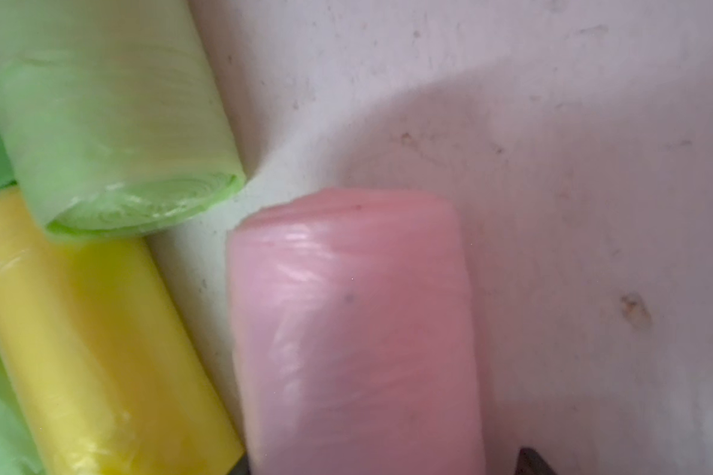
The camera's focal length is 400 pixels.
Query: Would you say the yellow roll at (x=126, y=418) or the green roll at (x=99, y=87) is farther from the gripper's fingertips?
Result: The green roll
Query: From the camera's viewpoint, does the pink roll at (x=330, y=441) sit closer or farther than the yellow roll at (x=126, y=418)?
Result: Closer
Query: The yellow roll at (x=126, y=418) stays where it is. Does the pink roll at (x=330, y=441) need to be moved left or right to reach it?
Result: Left
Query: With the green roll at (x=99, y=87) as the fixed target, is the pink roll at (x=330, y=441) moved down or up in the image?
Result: Up
